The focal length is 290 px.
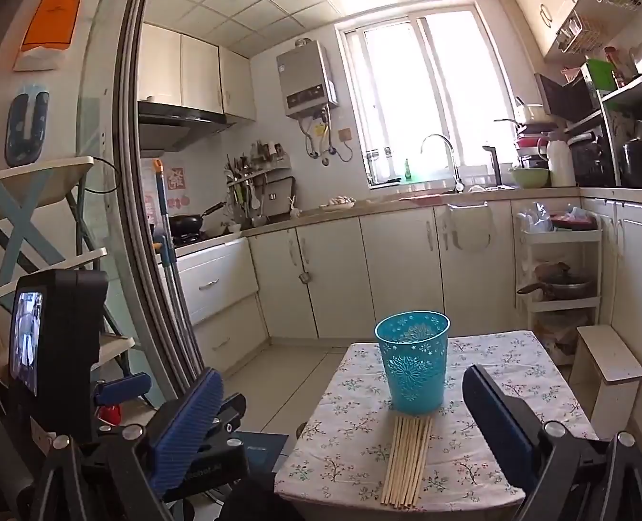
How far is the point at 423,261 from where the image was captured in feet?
4.39

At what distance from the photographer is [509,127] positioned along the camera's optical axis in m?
1.42

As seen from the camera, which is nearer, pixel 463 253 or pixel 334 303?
pixel 463 253

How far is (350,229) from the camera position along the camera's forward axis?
1465 millimetres

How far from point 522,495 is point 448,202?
1.20 metres

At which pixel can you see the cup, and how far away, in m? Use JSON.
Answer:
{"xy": [413, 362], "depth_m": 0.423}

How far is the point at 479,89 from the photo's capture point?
1.49m

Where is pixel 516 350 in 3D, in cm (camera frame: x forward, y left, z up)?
(54.0, -44.6, -19.8)

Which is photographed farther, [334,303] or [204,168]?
[204,168]

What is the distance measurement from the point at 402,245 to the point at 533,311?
68.1 cm

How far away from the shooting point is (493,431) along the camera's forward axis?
0.08m

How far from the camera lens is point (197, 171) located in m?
2.10

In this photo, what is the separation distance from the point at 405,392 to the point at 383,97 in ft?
6.32

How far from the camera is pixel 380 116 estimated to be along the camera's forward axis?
5.948 feet

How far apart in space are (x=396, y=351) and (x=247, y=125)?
2.25 m

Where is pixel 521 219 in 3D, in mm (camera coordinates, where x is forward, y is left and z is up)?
(958, -784, 184)

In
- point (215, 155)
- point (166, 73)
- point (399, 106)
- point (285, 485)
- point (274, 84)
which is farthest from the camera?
point (215, 155)

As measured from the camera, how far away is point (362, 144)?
1871 mm
